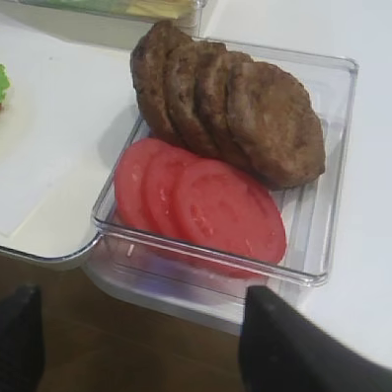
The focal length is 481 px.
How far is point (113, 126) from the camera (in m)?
0.382
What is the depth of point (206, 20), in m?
0.447
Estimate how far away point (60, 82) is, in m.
0.416
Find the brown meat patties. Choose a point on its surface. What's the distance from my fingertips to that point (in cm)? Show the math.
Where the fingertips would meet: pixel (142, 321), depth ≈ 12.2 cm
Brown meat patties: pixel (240, 109), depth ≈ 30.1 cm
Ahead = object depth - fingertip depth = 30.1 - 12.2 = 17.9 cm
Right of the fingertips ≈ 6.0 cm
Down from the fingertips ≈ -9.6 cm
Total distance = sqrt(ahead^2 + right^2 + down^2) = sqrt(17.9^2 + 6.0^2 + (-9.6)^2) = 21.2 cm
